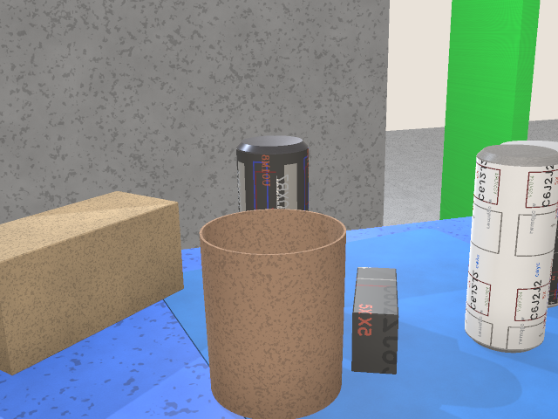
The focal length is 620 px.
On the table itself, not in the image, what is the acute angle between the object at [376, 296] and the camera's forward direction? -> about 10 degrees
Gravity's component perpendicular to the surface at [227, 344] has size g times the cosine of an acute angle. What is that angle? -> about 89 degrees
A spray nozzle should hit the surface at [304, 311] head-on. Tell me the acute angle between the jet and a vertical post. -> about 89 degrees
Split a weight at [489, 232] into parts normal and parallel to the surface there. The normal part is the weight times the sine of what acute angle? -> about 0 degrees
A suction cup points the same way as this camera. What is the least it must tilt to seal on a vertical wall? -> about 16 degrees
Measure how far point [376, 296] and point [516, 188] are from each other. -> about 11 cm
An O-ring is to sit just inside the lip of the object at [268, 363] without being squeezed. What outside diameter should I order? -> about 8 cm
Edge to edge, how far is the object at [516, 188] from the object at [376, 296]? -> about 5 cm
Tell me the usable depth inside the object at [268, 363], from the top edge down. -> about 10 cm
